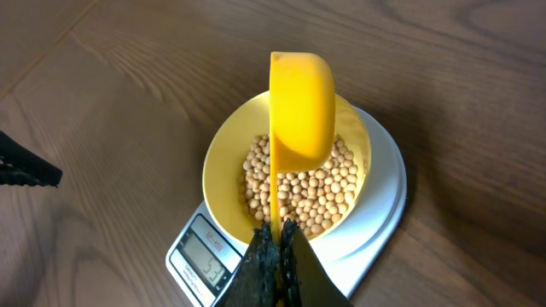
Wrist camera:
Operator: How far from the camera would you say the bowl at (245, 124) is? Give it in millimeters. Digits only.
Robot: 224
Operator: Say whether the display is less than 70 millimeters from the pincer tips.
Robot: no
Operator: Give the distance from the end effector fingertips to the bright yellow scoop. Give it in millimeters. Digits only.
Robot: 60
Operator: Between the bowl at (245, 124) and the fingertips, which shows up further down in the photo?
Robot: the fingertips
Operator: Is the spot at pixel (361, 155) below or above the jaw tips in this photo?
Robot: above
